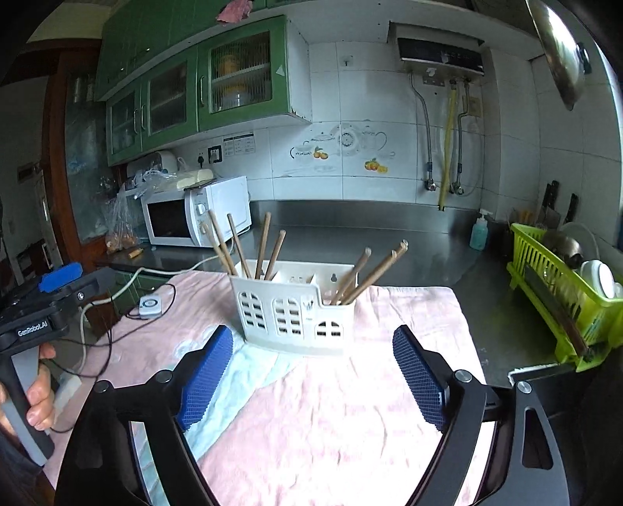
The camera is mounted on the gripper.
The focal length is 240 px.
Q: Does the photo show a pink cloth?
A: yes
Q: Quick one: depth of the point at (259, 183)? Answer in a sentence.
A: The depth of the point at (259, 183) is 1.119 m.
Q: Point to the caddy, then give the depth in m. Don't guess: give 'missing' if it isn't shown.
A: (296, 316), 0.347 m
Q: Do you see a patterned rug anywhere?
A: no
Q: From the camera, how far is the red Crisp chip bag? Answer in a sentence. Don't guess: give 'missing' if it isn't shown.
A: missing
